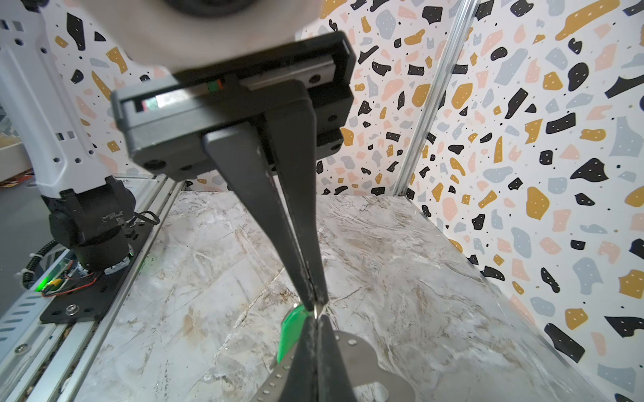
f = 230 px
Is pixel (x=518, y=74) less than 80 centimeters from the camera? Yes
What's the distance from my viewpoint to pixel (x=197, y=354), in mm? 305 millimeters
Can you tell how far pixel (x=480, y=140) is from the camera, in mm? 571 millimeters
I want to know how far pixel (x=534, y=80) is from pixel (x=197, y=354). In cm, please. 76.4 centimeters
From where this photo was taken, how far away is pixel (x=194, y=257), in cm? 43.5 centimeters
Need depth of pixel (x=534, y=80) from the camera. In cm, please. 46.7 centimeters
